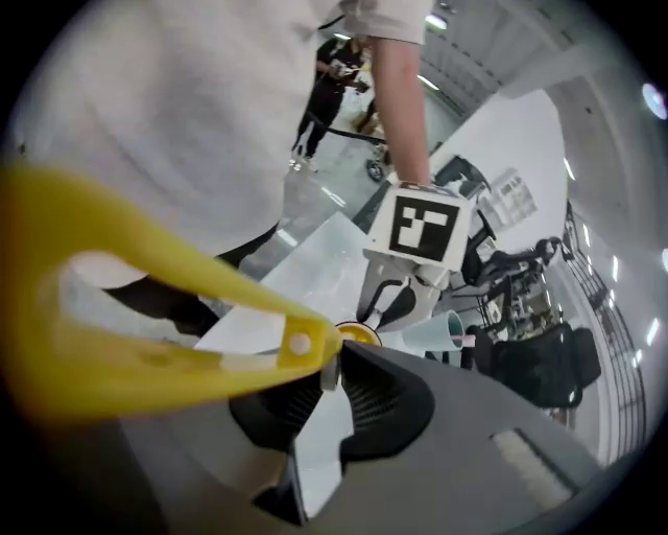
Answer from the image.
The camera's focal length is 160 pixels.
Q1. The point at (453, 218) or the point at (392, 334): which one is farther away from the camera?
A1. point at (392, 334)

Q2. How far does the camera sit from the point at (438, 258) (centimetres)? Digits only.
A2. 12.0

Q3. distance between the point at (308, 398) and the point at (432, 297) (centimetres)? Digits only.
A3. 16.1

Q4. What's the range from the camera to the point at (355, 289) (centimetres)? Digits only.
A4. 33.9

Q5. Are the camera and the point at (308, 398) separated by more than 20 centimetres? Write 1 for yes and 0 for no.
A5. 0

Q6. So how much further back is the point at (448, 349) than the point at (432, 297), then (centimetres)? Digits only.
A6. 8.2

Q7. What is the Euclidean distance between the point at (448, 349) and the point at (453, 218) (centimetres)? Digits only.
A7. 28.2

